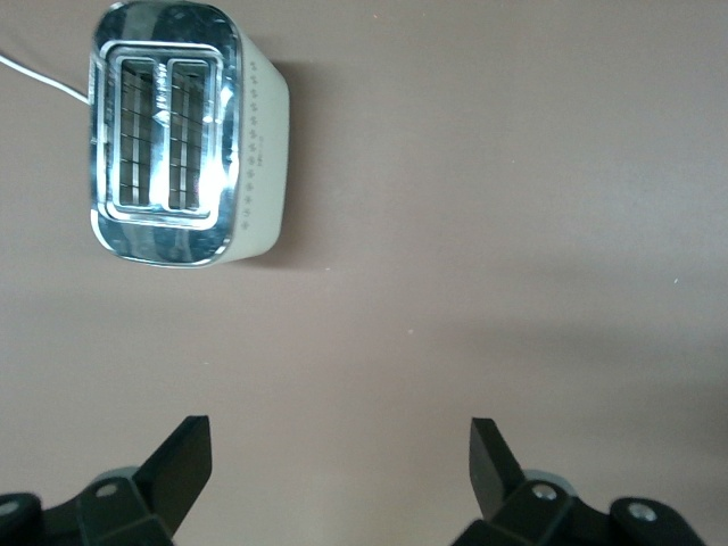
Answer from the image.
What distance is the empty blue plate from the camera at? No empty blue plate in view.
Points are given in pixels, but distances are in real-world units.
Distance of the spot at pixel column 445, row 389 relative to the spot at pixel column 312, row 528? 290mm.
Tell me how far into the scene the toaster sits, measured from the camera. 447mm.
